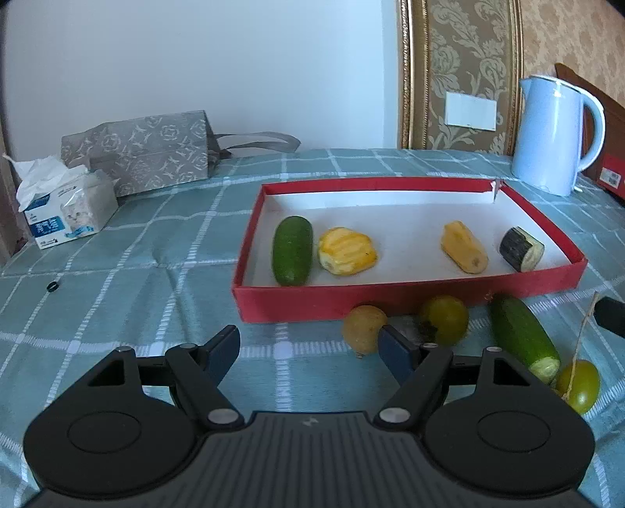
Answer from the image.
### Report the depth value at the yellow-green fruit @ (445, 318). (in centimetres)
Around 16 centimeters

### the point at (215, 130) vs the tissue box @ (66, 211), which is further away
The point at (215, 130)

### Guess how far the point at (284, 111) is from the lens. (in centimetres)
Around 67 centimeters

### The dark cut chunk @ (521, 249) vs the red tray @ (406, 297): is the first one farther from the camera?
Yes

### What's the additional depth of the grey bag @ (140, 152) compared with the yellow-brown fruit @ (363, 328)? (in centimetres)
Around 24 centimeters

